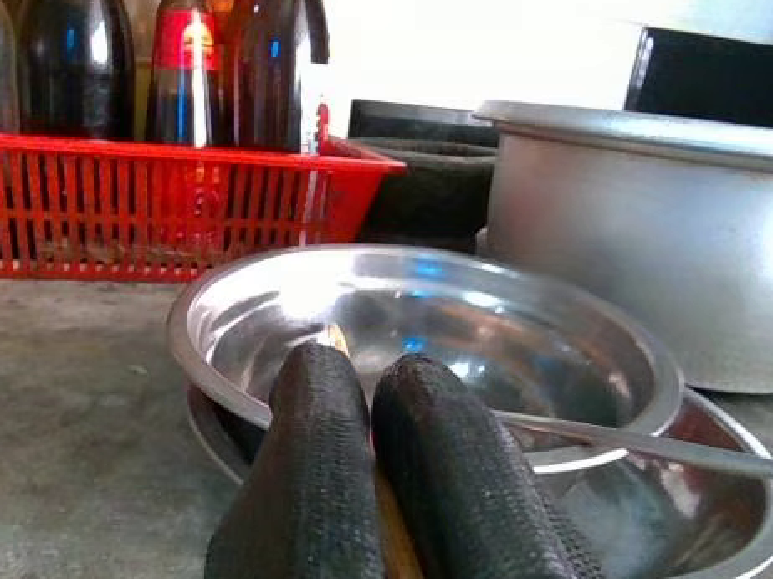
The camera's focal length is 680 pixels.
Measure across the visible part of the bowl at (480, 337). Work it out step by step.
Actual size ~ 15.8 cm
Edge pixels: (167, 334), (656, 340)
Size in the image = sqrt((656 - 167)**2 + (340 - 334)**2) = 489 px
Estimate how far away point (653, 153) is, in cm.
28.2
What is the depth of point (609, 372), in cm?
22.3
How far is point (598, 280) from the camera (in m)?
0.321
